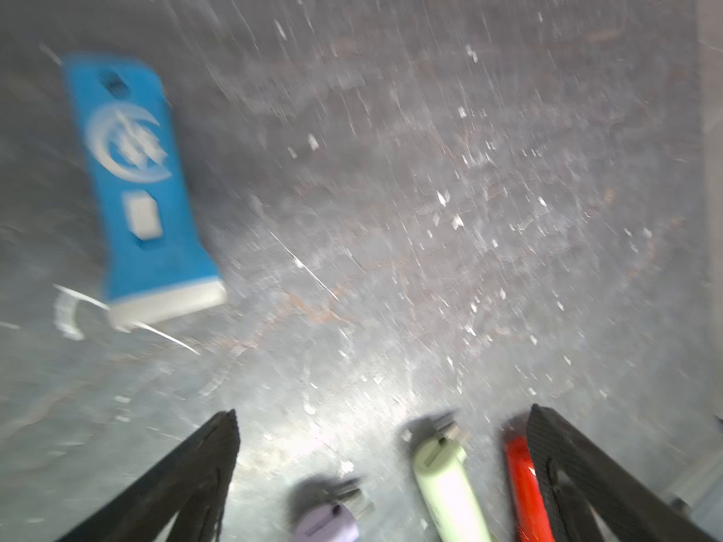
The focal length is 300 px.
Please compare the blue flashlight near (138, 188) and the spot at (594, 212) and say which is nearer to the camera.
That would be the blue flashlight near (138, 188).
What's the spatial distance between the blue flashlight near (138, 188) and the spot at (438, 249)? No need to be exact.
It's about 194 millimeters.
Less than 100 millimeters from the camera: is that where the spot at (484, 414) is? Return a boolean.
false
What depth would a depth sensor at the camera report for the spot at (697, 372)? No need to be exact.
Around 433 millimeters.
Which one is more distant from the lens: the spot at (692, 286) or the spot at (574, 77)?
The spot at (692, 286).
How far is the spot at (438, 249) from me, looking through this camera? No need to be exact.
Somewhere near 246 millimeters.
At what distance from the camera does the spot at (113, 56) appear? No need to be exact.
About 166 millimeters.
